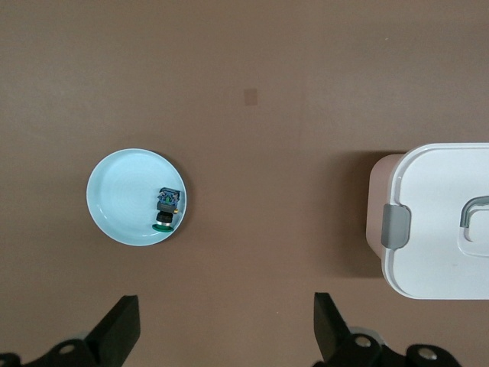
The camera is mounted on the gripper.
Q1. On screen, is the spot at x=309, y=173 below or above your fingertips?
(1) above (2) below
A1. 1

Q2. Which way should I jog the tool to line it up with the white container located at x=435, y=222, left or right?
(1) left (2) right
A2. 2

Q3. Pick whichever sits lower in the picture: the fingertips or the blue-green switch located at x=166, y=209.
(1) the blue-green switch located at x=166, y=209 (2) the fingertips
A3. 2

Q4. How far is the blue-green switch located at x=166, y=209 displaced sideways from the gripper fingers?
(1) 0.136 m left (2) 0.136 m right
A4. 1

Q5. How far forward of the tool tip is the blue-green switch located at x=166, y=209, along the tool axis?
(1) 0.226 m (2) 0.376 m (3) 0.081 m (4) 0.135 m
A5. 2

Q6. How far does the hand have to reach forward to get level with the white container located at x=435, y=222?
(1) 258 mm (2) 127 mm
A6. 1

